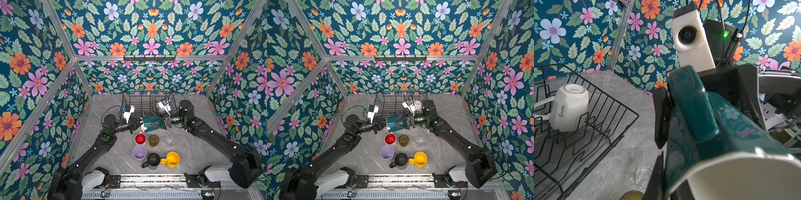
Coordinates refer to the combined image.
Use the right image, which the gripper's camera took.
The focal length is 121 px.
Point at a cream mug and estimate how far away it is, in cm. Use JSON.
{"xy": [566, 110], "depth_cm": 31.3}
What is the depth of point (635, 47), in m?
0.775
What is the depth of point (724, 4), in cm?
59.6
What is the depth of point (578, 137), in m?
0.376
